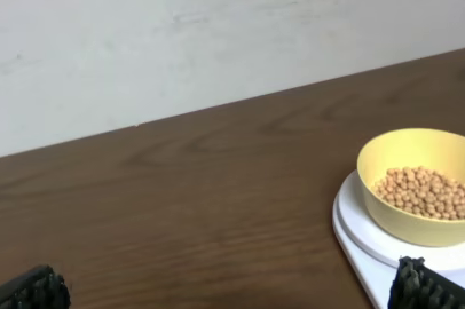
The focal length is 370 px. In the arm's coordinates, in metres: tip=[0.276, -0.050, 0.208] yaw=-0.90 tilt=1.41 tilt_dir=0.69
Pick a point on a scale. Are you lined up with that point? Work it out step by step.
Scale: at (377, 242)
Where the gripper would land if it went straight down: below the picture
Offset right in the picture ≈ 0.107 m
Offset up in the picture ≈ 0.162 m
Picture right, in the arm's axes = (cos(yaw), sin(yaw)) = (cos(-0.90), sin(-0.90)) = (0.622, -0.783)
Picture up, in the arm's axes = (-sin(yaw), cos(yaw)) = (0.783, 0.622)
Move = offset right × picture right + offset up × picture up = 0.107 × (0.622, -0.783) + 0.162 × (0.783, 0.622) = (0.193, 0.017) m
Goal = tip + move = (0.276, -0.050) + (0.193, 0.017) = (0.469, -0.033) m
Distance to move = √(0.193² + 0.017²) = 0.194 m
Lined up (within 0.02 m)? 0.194 ≥ 0.02, so no
